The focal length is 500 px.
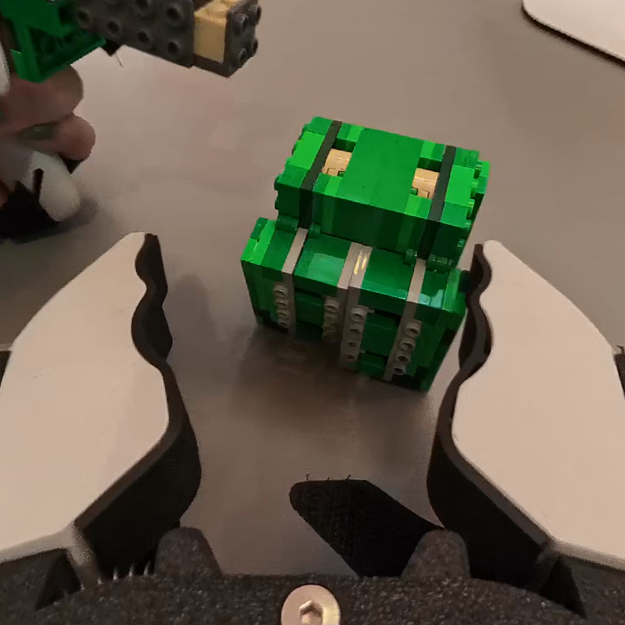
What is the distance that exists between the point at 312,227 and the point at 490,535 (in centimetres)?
9.2

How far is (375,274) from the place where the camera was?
0.444ft

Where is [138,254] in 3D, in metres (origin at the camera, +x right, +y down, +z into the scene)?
(-0.039, -0.014, 0.113)

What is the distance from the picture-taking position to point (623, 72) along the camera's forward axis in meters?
0.266

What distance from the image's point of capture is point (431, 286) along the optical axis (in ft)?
0.437

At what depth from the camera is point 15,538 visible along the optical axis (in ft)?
0.205

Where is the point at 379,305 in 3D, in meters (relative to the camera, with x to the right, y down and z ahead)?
(0.019, -0.003, 0.137)

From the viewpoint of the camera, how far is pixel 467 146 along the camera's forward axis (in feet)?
0.778

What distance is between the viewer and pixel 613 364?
0.282 ft

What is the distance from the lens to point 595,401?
7.9 cm

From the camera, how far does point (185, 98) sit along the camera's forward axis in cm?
25.9

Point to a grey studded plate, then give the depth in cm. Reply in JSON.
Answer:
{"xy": [146, 17], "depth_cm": 11.3}
